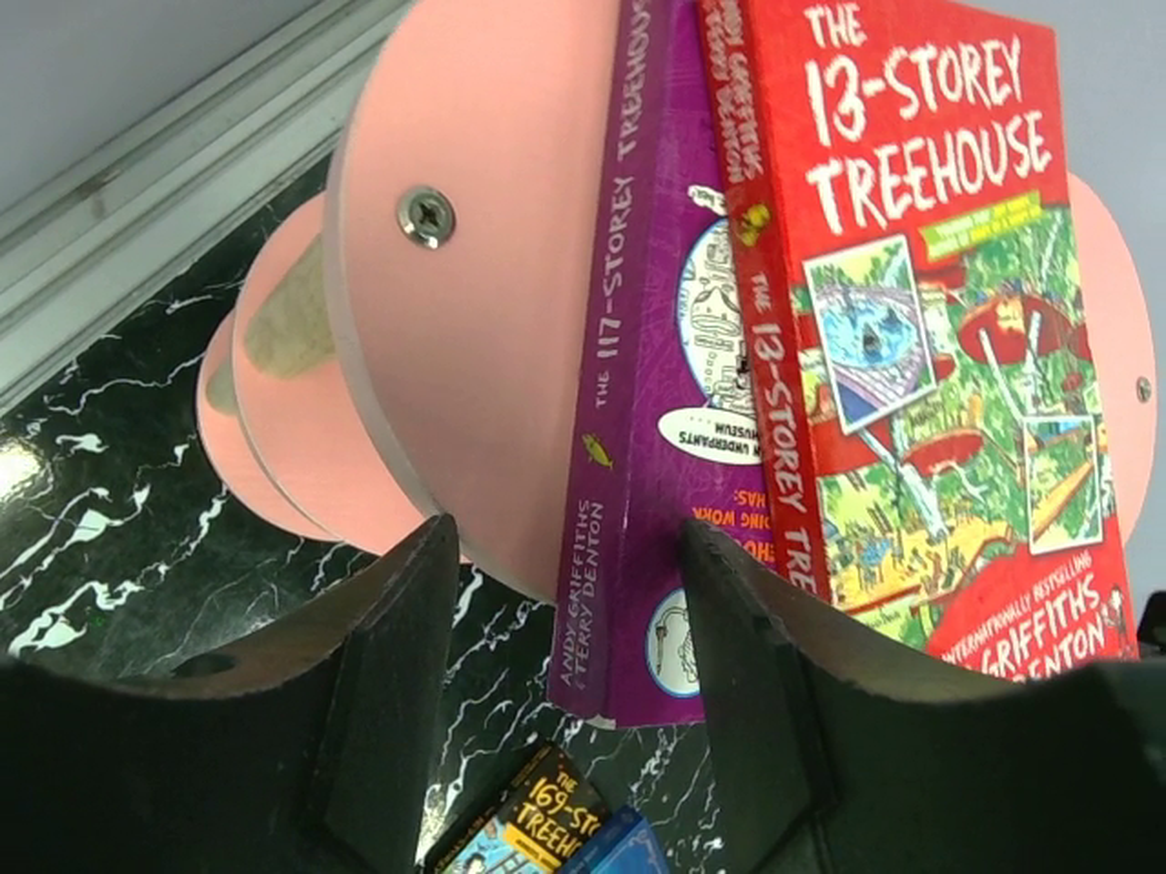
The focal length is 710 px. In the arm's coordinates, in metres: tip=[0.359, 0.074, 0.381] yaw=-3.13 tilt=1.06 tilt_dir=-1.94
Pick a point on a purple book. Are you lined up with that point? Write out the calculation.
Purple book: at (665, 454)
Where the gripper would land if lowered straight down: (576, 535)
Error right in the picture ≈ 0.014 m
Error up in the picture ≈ 0.017 m
Picture right, in the arm's axes = (cos(yaw), sin(yaw)) = (cos(-3.13), sin(-3.13)) = (-1.000, -0.012)
Picture up, in the arm's axes = (-sin(yaw), cos(yaw)) = (0.012, -1.000)
Move = error right × picture right + error up × picture up = 0.014 × (-1.000, -0.012) + 0.017 × (0.012, -1.000) = (-0.014, -0.017) m
New position = tip + move = (0.359, 0.074) + (-0.014, -0.017) = (0.345, 0.057) m
Distance to move = √((-0.014)² + (-0.017)²) = 0.022 m
Lined up (within 0.02 m)? 0.022 ≥ 0.02, so no
